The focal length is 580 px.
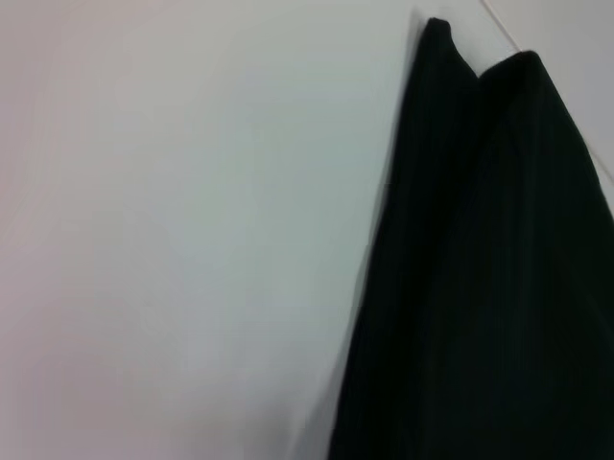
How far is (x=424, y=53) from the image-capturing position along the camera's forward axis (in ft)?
0.949

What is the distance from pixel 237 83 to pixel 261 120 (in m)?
0.015

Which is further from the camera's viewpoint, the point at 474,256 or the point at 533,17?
the point at 533,17

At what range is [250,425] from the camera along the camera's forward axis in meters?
0.185

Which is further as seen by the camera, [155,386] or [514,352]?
[514,352]

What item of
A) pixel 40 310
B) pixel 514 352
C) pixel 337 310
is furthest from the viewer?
pixel 514 352

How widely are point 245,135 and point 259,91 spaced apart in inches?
0.80

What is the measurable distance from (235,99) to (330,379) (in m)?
0.106

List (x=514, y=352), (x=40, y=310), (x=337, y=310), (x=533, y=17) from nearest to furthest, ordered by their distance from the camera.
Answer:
(x=40, y=310)
(x=337, y=310)
(x=514, y=352)
(x=533, y=17)

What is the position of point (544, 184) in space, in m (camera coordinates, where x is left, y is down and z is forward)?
(-0.125, -0.025, 0.302)

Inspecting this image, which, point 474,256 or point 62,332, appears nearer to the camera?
point 62,332

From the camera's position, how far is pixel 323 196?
228 millimetres

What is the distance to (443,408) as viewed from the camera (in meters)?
0.226

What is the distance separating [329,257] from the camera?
22.4 centimetres

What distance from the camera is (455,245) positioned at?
0.248 meters

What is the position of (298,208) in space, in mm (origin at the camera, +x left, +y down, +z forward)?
(1, -9, 218)

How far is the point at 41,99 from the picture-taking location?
15.8 cm

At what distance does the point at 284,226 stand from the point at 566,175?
186mm

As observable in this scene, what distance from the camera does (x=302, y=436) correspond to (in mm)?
199

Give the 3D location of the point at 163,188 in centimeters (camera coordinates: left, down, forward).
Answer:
(4.2, -1.4, 17.9)

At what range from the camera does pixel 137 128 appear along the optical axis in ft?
0.579

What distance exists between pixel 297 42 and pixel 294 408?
0.461 feet

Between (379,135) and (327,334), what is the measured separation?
9.6cm
